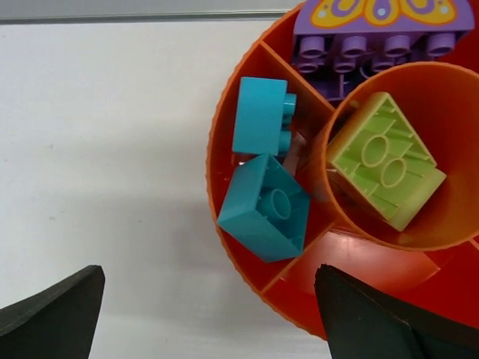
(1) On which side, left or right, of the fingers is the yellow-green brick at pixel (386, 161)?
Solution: right
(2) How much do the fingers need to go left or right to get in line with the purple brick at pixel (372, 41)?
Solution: 0.064 metres right
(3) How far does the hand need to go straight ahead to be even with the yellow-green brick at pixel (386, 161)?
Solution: 0.027 metres
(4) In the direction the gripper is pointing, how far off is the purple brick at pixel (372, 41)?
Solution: 0.060 metres
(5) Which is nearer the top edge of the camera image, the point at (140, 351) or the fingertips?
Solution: the fingertips
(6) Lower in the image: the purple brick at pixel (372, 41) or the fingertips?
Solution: the fingertips
